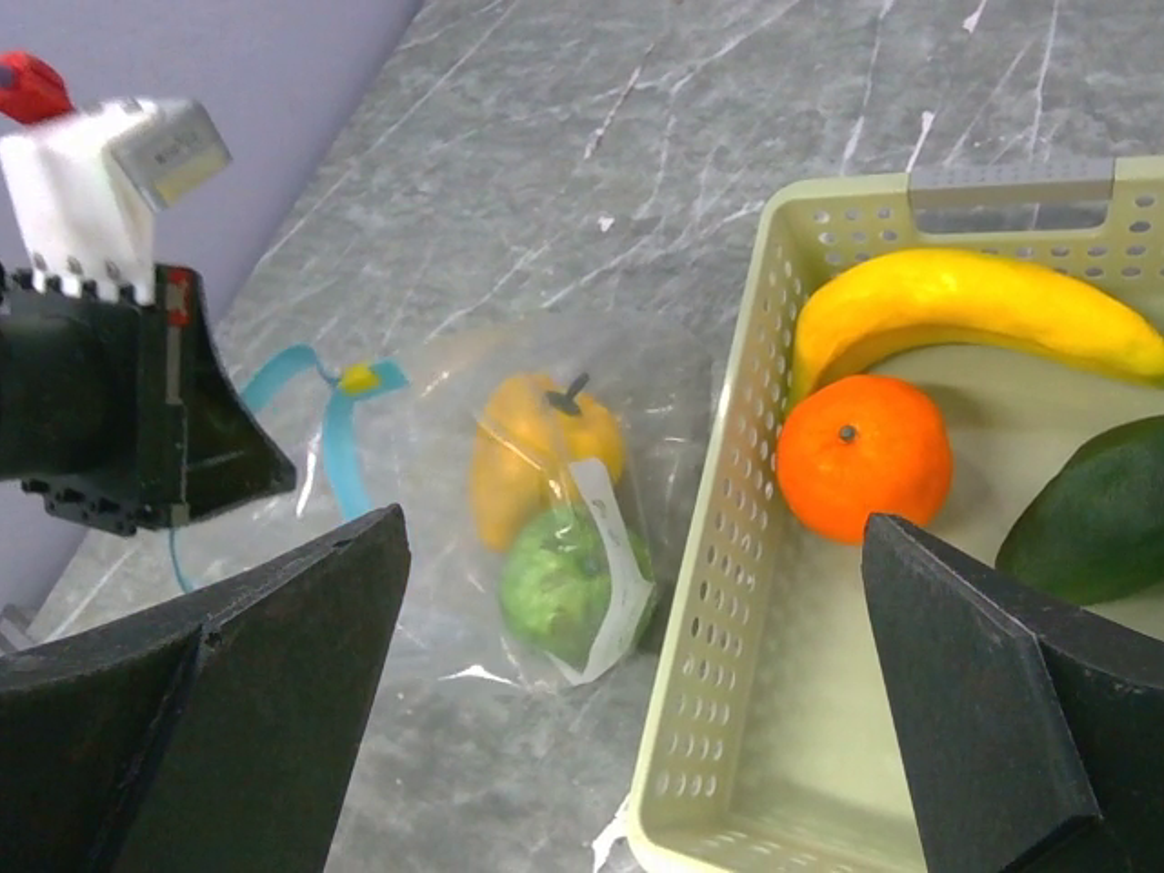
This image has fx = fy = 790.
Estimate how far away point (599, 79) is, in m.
0.58
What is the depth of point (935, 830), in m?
0.11
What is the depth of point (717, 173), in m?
0.50
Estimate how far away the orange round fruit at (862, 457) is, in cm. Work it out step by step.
Actual size ≈ 7.1 cm
Edges: (779, 480), (946, 435)
Size in the image = √((946 − 779)² + (480 − 435)²) = 173 px
Distance = focal length × actual size ÷ size in the image = 790 × 7.1 ÷ 173 = 32.4 cm
